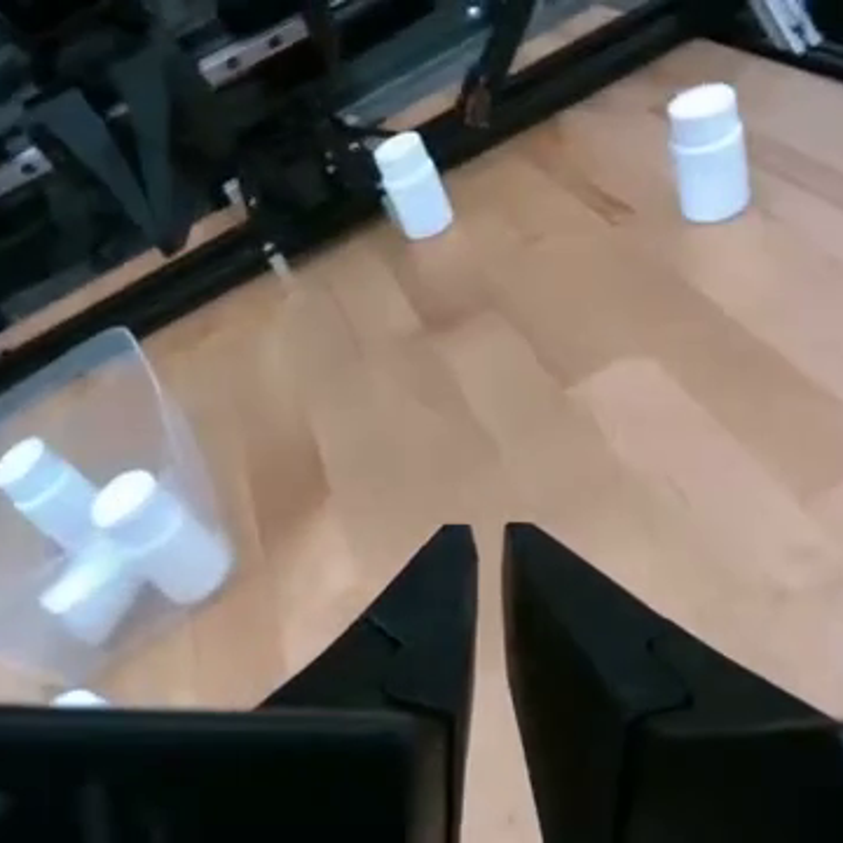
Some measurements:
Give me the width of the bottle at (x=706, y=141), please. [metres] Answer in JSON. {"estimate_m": 0.038}
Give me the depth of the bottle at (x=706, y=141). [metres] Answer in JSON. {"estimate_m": 0.426}
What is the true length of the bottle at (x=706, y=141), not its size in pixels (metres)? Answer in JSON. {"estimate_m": 0.077}
